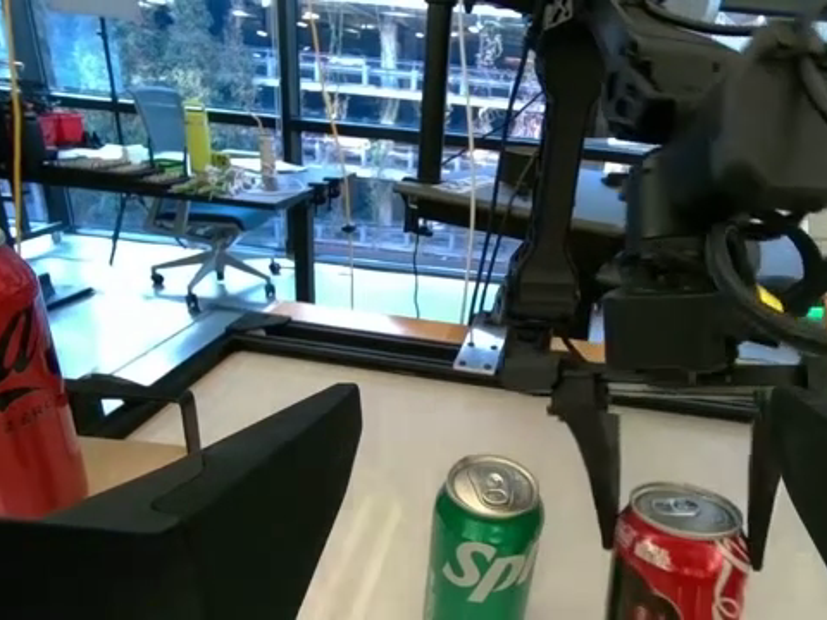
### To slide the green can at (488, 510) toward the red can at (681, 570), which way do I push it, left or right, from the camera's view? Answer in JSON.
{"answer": "right"}

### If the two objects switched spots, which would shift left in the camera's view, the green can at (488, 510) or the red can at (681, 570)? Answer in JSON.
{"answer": "the red can"}

